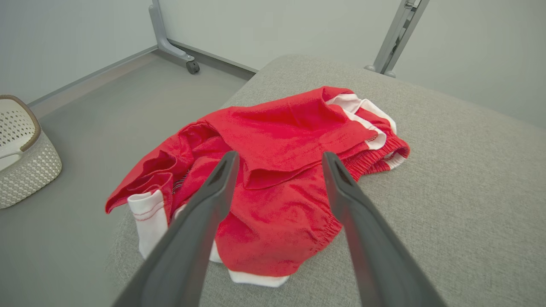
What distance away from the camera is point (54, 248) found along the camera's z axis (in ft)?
1.504

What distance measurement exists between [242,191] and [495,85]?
77.6cm

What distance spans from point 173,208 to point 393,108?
0.310m

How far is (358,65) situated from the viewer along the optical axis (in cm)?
67.0

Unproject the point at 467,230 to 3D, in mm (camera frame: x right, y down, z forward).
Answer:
(187, 80, 189)

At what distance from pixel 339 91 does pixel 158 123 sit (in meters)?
0.699

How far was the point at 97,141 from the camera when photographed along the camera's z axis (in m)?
0.673

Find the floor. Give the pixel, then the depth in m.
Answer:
(106, 106), 0.775 m

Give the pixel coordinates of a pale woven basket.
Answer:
[21,157]

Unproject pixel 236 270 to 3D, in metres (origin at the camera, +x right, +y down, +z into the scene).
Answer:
(-0.023, 0.081, 0.134)

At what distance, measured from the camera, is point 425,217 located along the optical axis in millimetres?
196

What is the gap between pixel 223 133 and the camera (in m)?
0.215

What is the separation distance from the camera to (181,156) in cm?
20.0

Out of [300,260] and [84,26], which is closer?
[300,260]

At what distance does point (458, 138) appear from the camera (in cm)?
26.9

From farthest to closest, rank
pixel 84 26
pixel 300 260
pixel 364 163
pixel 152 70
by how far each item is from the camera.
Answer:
pixel 152 70 > pixel 84 26 > pixel 364 163 > pixel 300 260

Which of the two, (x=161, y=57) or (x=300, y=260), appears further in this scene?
(x=161, y=57)

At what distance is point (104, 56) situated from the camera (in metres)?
0.772

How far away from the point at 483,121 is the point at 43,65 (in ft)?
3.659
